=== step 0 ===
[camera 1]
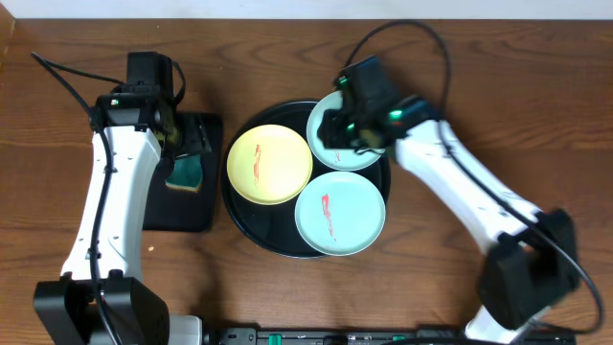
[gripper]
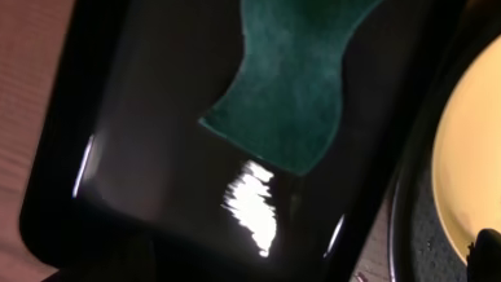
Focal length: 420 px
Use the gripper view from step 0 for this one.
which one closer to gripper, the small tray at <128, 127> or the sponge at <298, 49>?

sponge

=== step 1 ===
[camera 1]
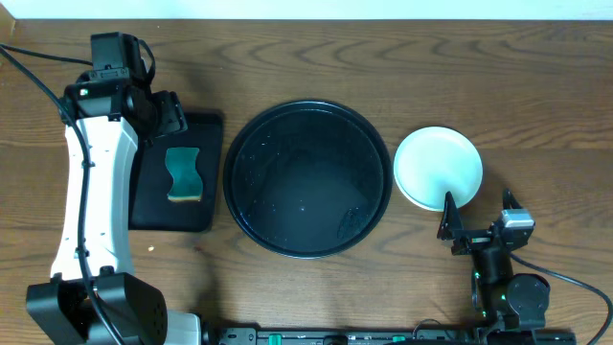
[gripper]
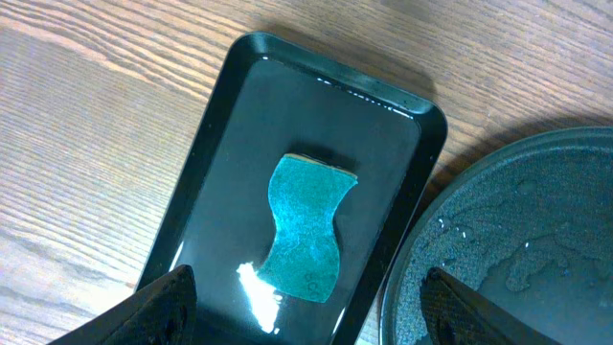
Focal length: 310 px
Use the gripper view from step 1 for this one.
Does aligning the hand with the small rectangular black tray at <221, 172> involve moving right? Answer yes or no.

No.

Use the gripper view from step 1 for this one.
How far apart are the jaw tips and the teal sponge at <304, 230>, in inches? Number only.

6.7

